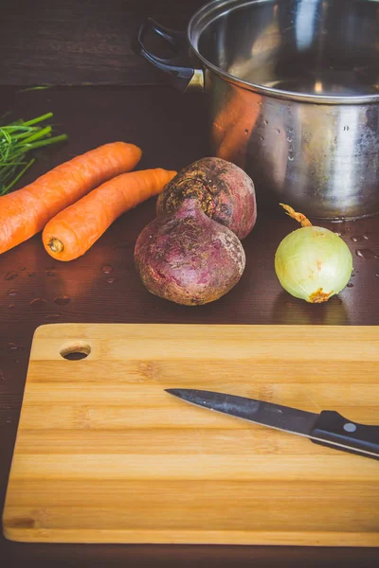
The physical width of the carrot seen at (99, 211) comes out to 1.3 in.
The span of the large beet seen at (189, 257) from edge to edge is 3.4 in.
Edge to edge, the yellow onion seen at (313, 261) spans 2.3 in.
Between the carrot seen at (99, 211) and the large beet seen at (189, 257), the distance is 5.2 in.
